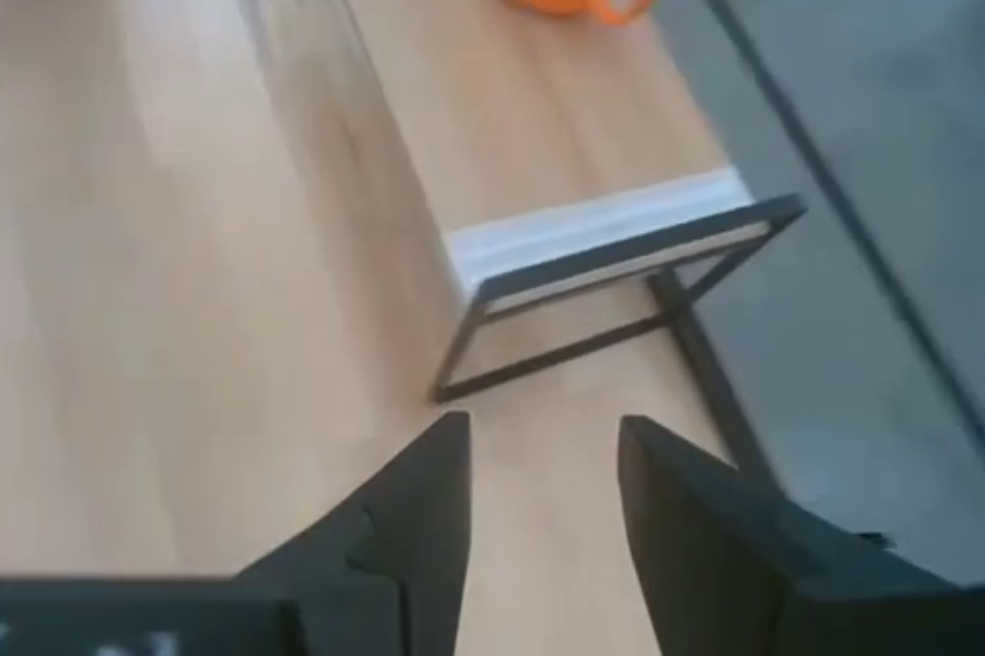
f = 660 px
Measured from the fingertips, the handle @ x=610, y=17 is 37.4 cm away.
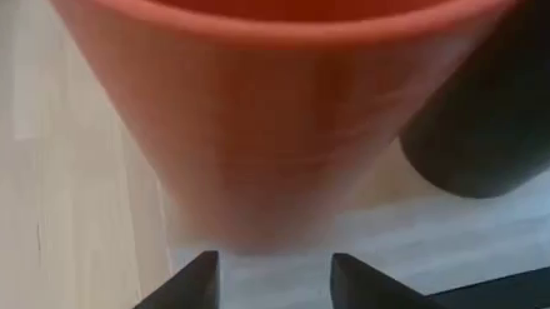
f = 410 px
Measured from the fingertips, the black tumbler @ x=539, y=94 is 9.1 cm away.
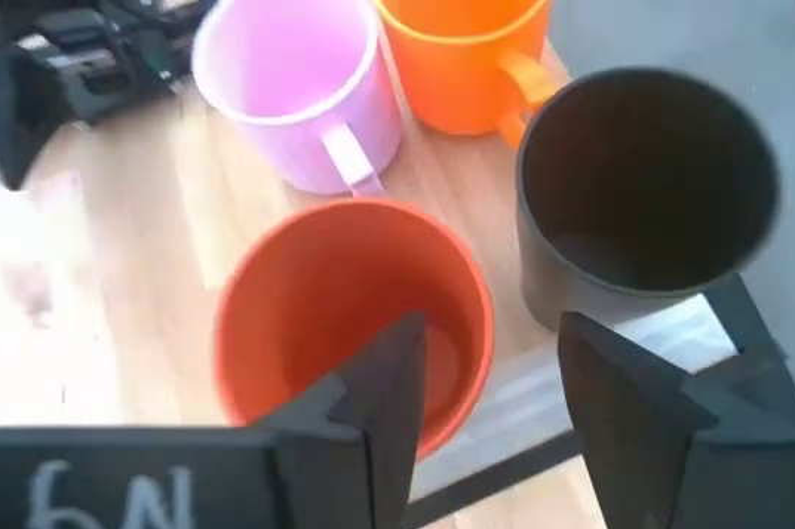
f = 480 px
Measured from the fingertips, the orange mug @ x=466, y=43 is 15.1 cm away.
